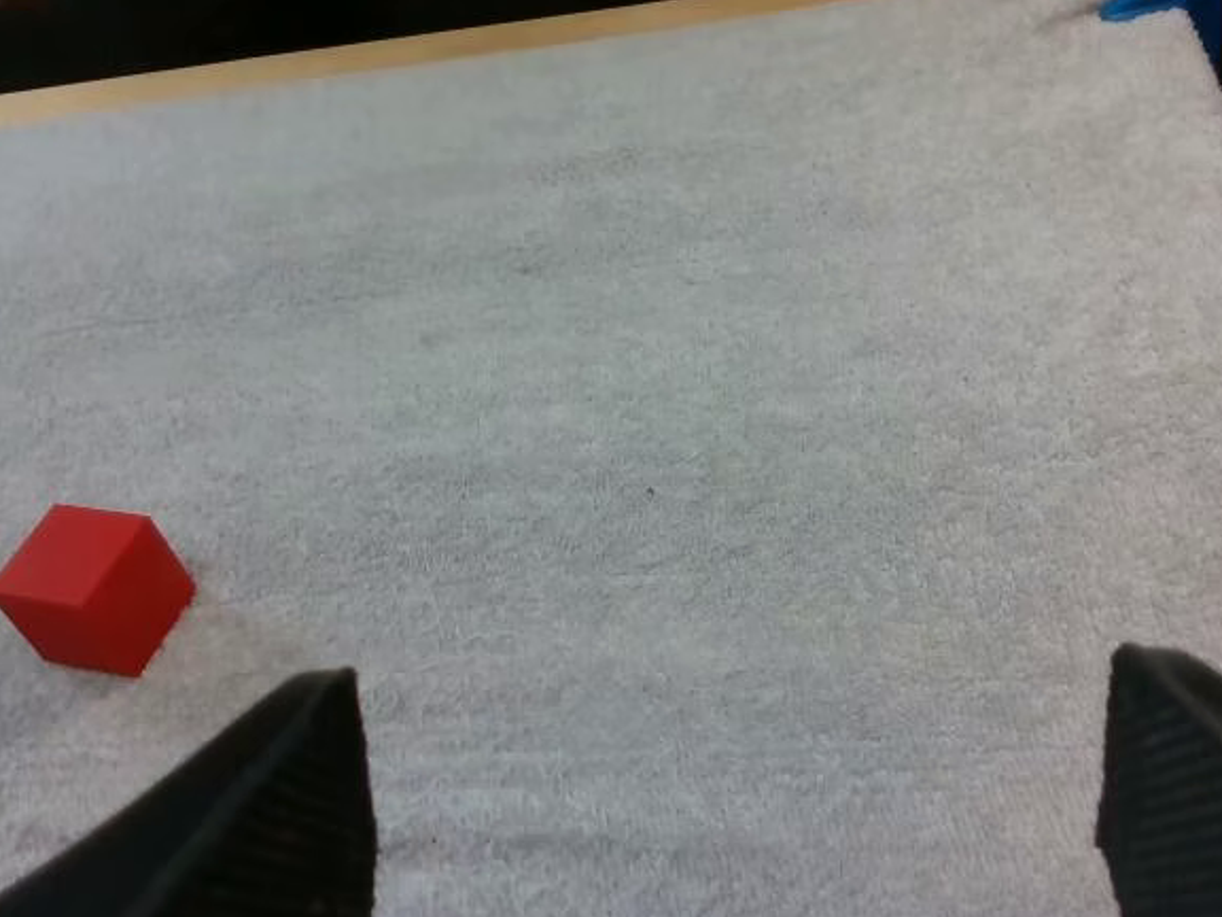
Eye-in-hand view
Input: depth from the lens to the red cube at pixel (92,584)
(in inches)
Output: 16.4 in.
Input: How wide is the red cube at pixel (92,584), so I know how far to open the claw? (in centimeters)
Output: 5.6 cm.
